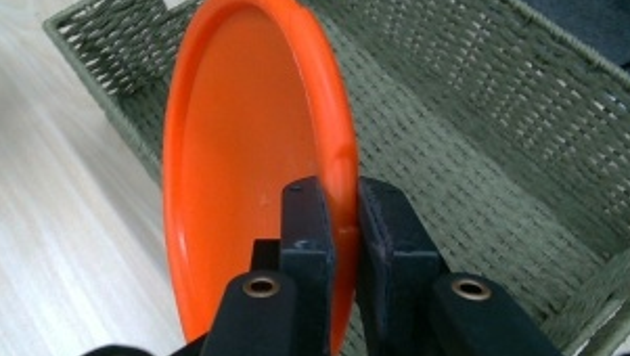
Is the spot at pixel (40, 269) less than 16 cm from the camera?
No
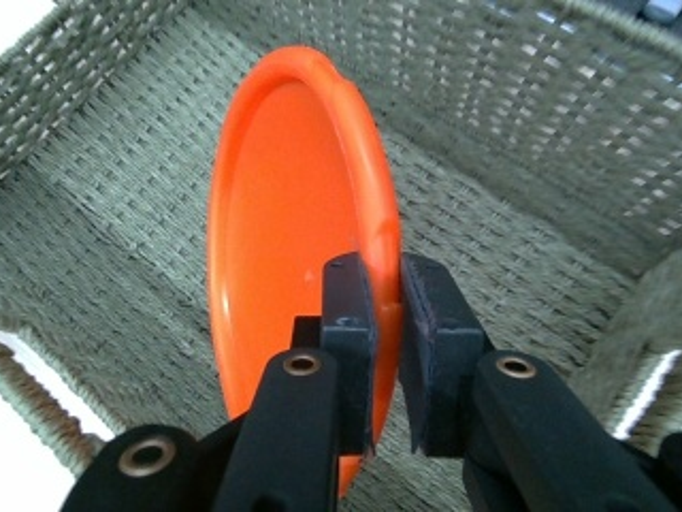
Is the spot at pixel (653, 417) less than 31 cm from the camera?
Yes
